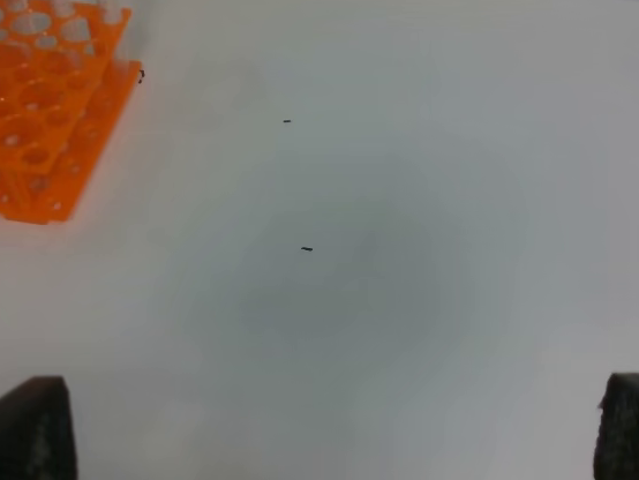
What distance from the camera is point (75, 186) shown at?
0.478 meters

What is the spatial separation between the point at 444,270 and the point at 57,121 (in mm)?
275

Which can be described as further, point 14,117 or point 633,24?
point 633,24

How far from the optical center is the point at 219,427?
38.9 cm

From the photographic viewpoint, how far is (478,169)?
20.70 inches

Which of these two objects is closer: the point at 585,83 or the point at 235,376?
the point at 235,376

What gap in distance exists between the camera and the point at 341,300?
17.52 inches

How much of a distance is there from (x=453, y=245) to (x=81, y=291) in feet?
0.804

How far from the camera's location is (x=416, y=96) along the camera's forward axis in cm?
57.6

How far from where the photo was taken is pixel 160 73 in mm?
578

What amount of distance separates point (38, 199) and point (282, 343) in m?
0.190

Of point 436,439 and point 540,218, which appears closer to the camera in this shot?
point 436,439

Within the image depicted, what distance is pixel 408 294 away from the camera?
1.479ft

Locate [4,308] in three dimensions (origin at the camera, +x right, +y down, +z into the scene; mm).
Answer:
(-192, 42, 431)

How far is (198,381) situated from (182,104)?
24.4 centimetres

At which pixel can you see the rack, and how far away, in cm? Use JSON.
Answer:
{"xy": [25, 127], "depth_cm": 46.0}

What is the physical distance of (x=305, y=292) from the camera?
44.8 cm

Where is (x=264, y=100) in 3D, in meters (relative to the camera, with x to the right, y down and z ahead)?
(-0.044, -0.111, 0.564)
